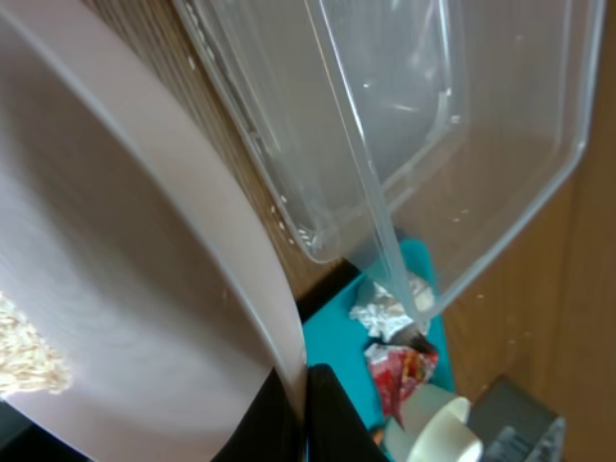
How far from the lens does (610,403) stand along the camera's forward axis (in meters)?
0.828

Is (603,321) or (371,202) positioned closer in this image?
(371,202)

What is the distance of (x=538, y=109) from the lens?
0.969ft

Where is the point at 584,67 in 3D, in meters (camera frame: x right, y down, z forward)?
(0.168, -0.100, 0.254)

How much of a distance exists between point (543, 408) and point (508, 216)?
543mm

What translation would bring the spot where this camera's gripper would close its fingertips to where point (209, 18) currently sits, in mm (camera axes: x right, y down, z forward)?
(-48, -142, 115)

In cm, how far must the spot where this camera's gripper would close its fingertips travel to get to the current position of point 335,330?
27.8

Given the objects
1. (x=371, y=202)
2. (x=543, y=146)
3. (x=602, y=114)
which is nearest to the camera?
(x=371, y=202)

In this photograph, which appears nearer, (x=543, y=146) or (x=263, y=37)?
(x=263, y=37)

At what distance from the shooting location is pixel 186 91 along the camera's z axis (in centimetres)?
21.5

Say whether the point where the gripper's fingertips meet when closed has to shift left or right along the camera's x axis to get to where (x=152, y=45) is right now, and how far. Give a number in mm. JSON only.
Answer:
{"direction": "left", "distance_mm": 72}

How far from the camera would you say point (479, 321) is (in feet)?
1.816

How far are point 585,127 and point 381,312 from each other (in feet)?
0.638

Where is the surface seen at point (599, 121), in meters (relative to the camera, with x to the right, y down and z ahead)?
(0.364, -0.137, 0.520)

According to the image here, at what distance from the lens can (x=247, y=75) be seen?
0.232 m

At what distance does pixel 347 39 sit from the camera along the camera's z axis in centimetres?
26.5

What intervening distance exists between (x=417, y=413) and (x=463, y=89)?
0.359 m

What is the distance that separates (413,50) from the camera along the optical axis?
30.3 centimetres

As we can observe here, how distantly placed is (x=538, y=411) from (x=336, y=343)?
49.0cm

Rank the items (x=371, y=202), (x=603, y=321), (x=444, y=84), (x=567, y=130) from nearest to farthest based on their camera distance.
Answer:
(x=371, y=202)
(x=567, y=130)
(x=444, y=84)
(x=603, y=321)

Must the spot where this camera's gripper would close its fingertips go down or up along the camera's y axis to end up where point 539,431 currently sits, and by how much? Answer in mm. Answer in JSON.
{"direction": "down", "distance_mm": 279}

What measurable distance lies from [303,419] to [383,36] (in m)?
0.270

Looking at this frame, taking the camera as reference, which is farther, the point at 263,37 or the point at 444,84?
the point at 444,84

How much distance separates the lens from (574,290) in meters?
0.724

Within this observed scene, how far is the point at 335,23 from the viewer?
25.7 centimetres

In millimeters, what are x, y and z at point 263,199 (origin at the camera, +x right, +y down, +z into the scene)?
(-29, -20, 269)

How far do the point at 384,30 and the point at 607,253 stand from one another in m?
0.555
